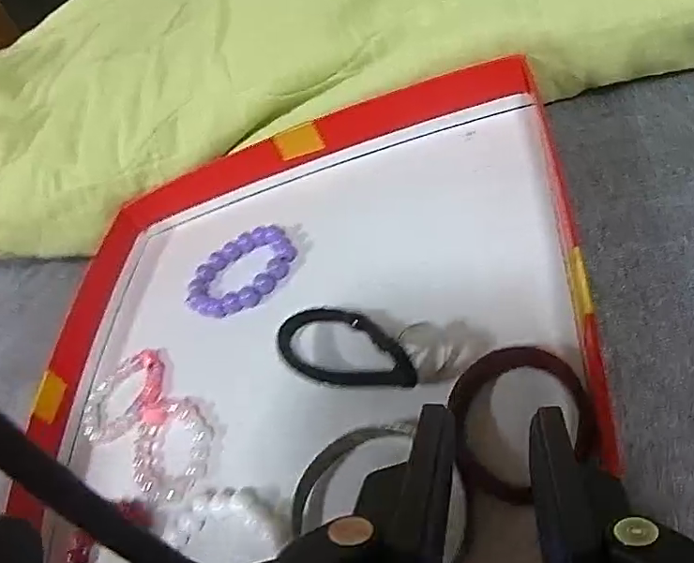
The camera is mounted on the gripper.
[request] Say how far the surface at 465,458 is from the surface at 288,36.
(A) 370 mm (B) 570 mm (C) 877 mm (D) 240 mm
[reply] D
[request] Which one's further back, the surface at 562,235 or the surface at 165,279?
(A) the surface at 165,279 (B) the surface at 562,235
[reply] A
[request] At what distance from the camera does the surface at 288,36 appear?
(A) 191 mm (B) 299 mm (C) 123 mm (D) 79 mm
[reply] B
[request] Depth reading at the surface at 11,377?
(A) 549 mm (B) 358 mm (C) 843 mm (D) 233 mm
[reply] B
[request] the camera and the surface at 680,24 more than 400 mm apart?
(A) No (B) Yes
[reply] A
